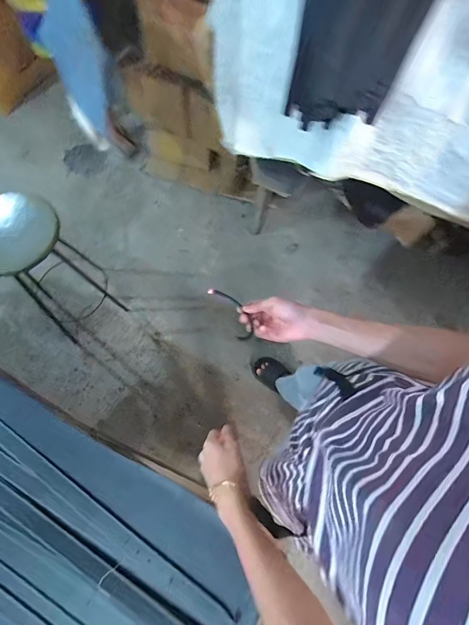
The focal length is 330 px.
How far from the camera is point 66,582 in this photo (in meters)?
0.55

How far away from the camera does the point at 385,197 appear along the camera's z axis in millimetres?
1091

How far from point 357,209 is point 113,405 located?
129.7 cm

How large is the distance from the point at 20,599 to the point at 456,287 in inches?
73.15

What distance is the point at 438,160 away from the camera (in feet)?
2.95

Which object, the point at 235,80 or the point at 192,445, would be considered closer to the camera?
the point at 235,80

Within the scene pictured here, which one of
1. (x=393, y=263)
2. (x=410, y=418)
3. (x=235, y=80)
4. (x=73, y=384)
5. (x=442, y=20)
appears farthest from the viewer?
(x=393, y=263)

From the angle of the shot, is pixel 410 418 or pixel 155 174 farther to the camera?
pixel 155 174

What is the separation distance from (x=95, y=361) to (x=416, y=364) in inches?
55.65

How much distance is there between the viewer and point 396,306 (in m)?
1.60

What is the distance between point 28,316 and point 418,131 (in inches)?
69.07

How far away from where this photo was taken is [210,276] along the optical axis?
1.62 meters

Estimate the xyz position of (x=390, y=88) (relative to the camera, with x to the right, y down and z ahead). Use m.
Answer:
(0.389, -0.559, 0.815)

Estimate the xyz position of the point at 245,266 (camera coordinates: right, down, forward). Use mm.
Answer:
(53, -225, 1609)

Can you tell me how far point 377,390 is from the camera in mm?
453

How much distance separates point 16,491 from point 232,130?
1123 mm

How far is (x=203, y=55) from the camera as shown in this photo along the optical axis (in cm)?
108.3

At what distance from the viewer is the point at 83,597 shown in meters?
0.55

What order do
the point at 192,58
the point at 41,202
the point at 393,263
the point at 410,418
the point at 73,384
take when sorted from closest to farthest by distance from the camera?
the point at 410,418, the point at 192,58, the point at 73,384, the point at 393,263, the point at 41,202

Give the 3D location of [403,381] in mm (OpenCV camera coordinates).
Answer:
(232, 95, 449)

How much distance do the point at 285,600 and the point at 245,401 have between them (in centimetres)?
107.3

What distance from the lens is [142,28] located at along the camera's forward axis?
1363mm

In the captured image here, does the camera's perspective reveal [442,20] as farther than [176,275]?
No
